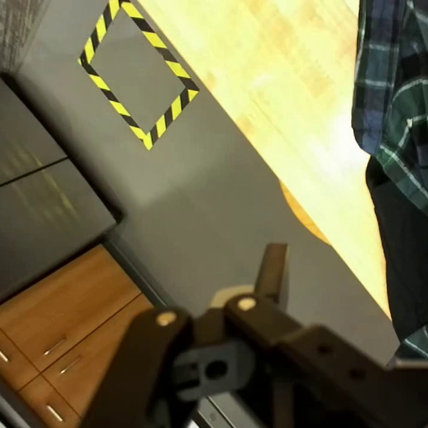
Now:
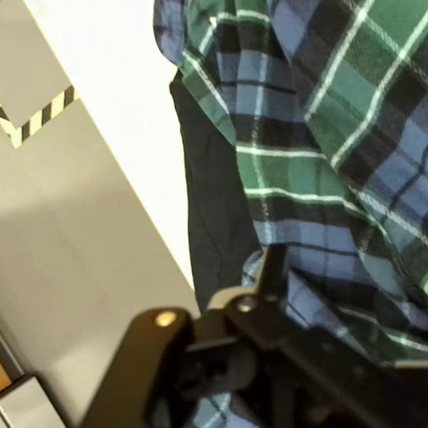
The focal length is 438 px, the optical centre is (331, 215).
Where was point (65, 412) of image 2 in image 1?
hidden
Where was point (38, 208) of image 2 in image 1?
[176, 198]
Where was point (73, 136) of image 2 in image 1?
[194, 132]
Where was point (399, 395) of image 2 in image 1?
on the gripper
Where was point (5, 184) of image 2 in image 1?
[145, 181]
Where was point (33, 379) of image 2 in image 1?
hidden
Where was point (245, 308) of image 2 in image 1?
on the gripper
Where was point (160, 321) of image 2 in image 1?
on the gripper
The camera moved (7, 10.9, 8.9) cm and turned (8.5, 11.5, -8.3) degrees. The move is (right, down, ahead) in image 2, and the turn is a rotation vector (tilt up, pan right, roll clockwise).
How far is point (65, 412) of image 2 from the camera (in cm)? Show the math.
Match in image 1: hidden, so can't triangulate
Depth ≈ 217.1 cm
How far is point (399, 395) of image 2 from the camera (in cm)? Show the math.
Match in image 1: it moves with the camera, so can't triangulate
Depth ≈ 7.5 cm
